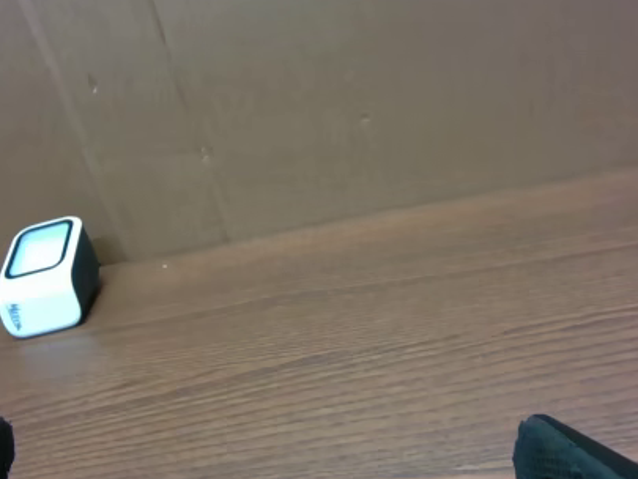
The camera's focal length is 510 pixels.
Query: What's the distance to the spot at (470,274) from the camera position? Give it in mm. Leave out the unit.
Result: 467
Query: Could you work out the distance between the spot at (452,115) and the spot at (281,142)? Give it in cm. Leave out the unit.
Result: 19.3
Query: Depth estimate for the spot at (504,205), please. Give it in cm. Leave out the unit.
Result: 57.6
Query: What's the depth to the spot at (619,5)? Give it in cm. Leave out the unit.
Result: 53.0
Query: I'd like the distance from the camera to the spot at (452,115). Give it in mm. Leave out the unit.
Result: 579
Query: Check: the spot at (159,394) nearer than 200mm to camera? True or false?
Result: false
